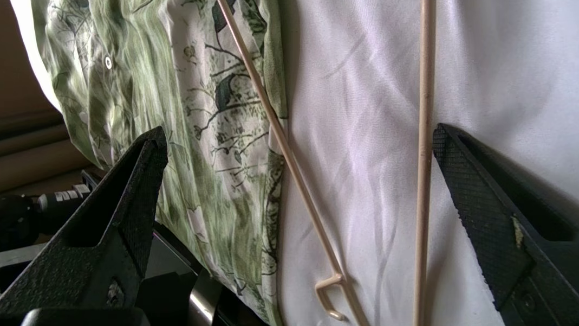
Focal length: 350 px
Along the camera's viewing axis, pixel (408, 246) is 5.6 in out.
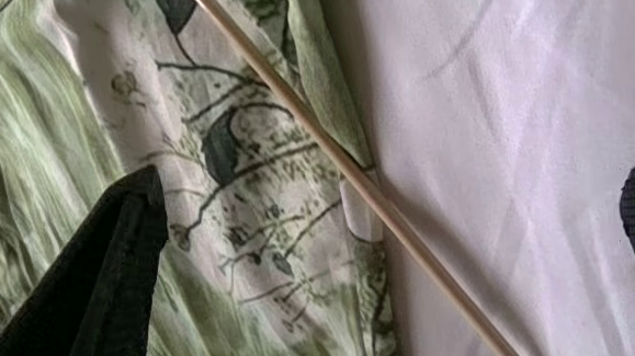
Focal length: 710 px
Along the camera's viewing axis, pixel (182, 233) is 9.6 in out.
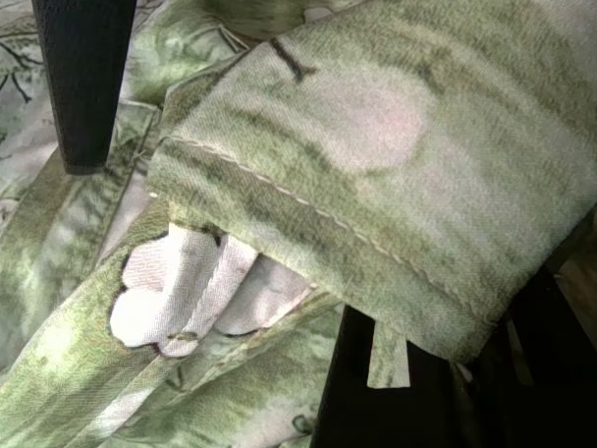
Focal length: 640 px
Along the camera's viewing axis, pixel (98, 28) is 6.2 in out.
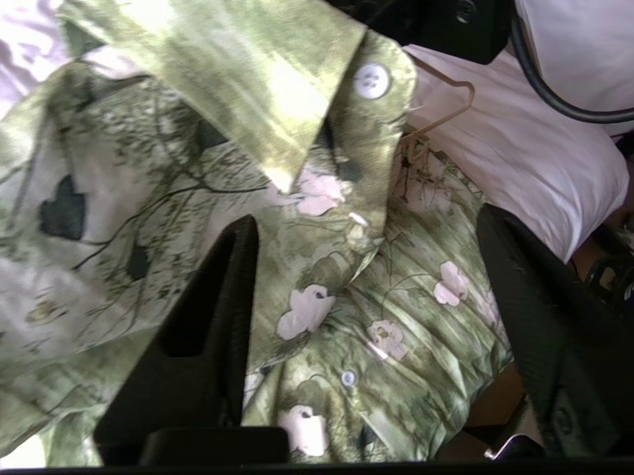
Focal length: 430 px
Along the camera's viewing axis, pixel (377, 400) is 14.5 in out.
